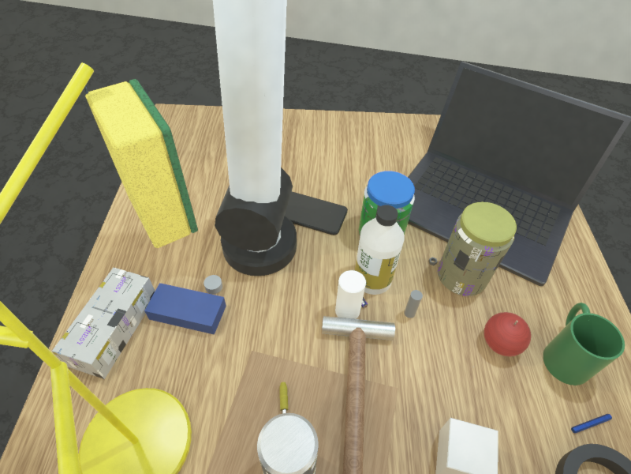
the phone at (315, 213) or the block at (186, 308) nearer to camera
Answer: block
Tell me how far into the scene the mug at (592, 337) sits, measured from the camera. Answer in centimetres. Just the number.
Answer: 65.4
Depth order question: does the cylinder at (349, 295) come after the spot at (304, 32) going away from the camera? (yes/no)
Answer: No.
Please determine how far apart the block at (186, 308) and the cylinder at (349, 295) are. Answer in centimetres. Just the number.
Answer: 25.4
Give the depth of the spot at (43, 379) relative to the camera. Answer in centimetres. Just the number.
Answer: 63.8
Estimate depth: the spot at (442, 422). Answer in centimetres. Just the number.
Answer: 61.5
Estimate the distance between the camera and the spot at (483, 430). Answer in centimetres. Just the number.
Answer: 55.3
